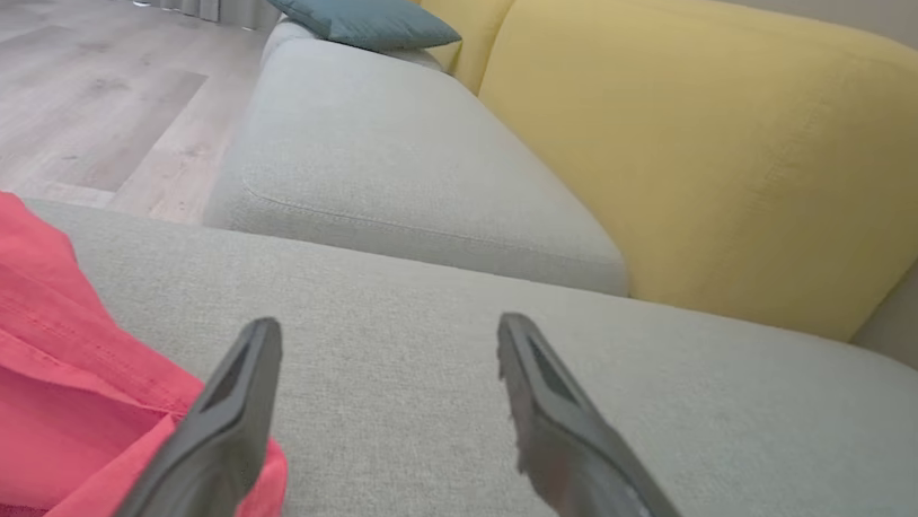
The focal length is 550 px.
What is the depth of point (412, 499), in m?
0.264
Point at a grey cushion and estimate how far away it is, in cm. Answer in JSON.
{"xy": [378, 166], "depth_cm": 71.6}
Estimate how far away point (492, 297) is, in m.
0.471
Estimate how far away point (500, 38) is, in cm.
151.8
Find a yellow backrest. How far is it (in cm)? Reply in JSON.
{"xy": [753, 134], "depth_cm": 63.9}
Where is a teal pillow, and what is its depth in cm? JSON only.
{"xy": [358, 16], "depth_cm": 158.1}
